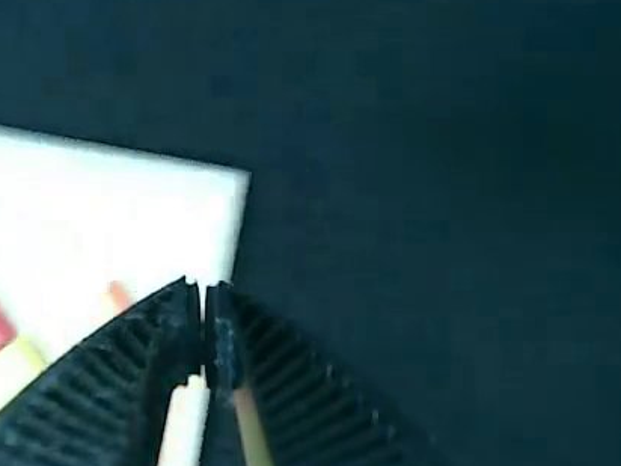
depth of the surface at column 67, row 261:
0.21 m
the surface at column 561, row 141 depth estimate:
0.20 m
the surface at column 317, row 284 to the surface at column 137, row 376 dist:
0.11 m
